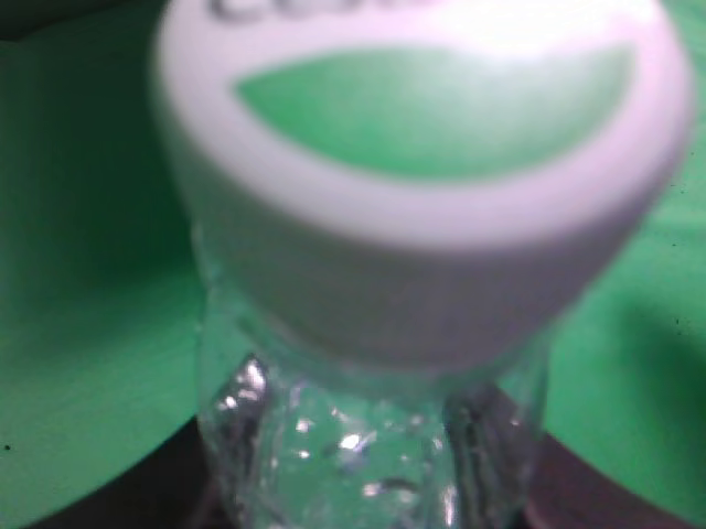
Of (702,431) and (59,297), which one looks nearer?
(702,431)

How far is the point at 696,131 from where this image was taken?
0.50m

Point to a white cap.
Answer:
(419, 165)

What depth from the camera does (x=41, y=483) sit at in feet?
1.09

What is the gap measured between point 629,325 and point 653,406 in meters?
0.06

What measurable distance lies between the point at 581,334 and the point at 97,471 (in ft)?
1.10

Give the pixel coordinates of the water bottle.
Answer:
(364, 442)

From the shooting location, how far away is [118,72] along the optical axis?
51.8 cm

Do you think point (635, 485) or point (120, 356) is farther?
point (120, 356)

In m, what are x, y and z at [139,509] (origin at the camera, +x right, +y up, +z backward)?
(-0.025, -0.030, -0.063)

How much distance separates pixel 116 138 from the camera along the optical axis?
477 millimetres

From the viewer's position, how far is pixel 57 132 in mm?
477

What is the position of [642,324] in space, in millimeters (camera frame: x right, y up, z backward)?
(210, -57, -397)

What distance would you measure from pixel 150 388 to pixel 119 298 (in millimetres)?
75

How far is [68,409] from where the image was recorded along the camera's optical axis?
0.35m

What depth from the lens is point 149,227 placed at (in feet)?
1.41

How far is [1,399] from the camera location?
357 mm

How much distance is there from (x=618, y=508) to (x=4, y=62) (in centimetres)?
61.5

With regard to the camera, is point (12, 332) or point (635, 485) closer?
point (635, 485)
